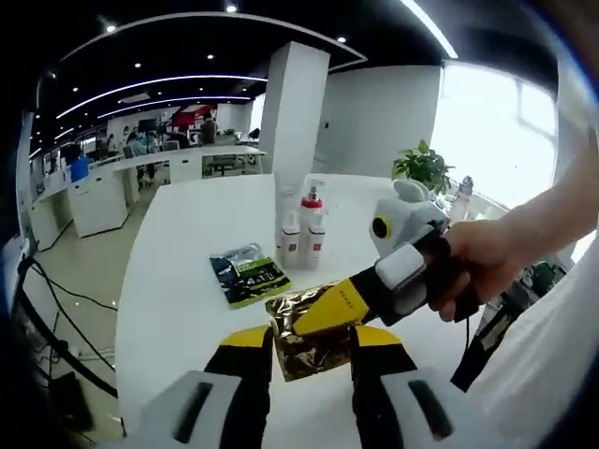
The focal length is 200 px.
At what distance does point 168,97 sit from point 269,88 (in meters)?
3.99

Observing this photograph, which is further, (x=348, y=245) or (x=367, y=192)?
(x=367, y=192)

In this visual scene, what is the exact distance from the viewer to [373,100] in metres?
2.44

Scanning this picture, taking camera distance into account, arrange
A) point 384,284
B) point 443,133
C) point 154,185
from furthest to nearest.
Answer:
point 154,185 > point 443,133 > point 384,284

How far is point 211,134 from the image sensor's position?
10.759 feet

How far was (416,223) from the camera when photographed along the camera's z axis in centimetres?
15.6

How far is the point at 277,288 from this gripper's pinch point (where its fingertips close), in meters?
0.21

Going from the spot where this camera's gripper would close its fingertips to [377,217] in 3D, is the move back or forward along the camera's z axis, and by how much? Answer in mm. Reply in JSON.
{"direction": "forward", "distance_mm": 69}

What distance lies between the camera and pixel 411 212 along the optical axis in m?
0.16

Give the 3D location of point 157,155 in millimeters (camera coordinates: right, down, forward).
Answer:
(-2114, -1139, 1995)

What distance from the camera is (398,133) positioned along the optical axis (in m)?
2.30

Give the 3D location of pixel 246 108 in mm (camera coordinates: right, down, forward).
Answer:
(-1908, -3943, 4947)

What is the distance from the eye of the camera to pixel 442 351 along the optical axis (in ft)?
0.75

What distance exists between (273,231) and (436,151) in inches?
98.61

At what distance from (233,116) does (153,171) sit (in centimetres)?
312.2

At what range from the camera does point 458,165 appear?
1.78 metres

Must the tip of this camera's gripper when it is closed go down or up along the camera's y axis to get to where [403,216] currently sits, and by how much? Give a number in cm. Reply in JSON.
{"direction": "up", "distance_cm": 6.9}

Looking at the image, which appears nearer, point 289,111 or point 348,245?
point 348,245

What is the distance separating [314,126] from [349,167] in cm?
91.7

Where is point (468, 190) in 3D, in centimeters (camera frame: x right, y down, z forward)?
(81.6, -23.8, 74.4)

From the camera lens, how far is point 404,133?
2.22m

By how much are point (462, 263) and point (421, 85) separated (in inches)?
119.76

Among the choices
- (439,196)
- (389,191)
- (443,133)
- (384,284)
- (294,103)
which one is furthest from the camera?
(294,103)

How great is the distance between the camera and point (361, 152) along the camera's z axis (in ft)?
9.38

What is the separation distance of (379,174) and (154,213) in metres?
2.83

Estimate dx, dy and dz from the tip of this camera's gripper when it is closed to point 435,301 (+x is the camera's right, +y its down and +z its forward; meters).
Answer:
(0.108, 0.003, 0.009)

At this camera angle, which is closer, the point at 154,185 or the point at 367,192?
the point at 367,192
